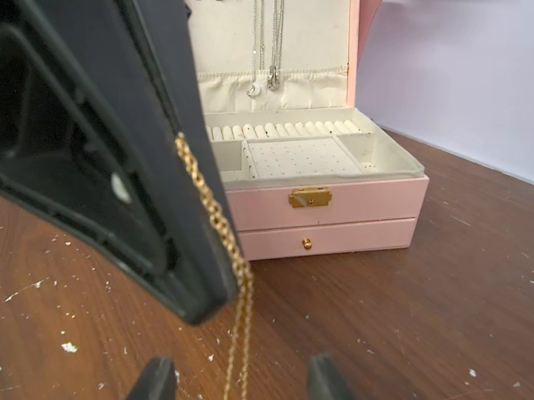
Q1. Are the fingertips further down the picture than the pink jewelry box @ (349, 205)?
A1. Yes

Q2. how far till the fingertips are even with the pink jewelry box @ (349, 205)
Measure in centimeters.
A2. Around 21.0 cm

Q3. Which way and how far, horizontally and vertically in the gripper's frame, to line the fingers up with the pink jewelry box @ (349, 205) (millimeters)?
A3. Right by 115 mm, down by 80 mm

